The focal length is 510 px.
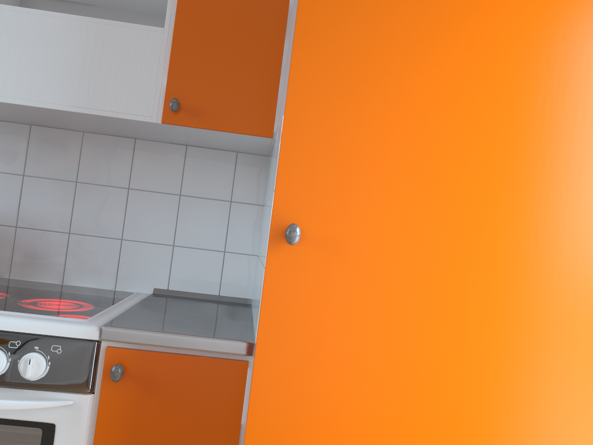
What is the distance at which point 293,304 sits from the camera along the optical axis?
0.97 metres

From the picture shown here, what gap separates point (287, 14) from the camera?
1.57m

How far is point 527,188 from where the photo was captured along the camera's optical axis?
970mm

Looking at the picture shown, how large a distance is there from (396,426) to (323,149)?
1.76 ft

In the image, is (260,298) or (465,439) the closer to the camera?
(465,439)

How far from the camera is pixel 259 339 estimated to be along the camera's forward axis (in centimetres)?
97

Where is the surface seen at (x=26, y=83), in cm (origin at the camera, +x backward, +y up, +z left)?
(-151, 39, 75)

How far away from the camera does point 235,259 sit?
1887 millimetres

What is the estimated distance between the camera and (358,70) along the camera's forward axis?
3.23 feet

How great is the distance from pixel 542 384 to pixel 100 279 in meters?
1.45

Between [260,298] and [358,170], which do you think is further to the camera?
[260,298]

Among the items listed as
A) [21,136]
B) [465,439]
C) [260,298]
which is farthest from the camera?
[21,136]

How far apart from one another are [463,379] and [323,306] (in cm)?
29

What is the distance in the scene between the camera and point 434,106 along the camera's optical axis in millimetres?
980

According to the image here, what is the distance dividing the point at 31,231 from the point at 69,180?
226 millimetres

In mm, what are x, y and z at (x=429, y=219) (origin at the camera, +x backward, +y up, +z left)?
(-971, -5, -281)

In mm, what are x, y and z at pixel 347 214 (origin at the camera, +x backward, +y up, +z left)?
(-974, 5, -125)

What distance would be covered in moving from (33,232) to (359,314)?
1.36m

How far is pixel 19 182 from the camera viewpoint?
1.84 metres

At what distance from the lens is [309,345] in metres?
0.96

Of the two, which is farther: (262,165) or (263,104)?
(262,165)

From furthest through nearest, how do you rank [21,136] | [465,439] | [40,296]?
1. [21,136]
2. [40,296]
3. [465,439]

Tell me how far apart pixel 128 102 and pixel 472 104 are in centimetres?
100
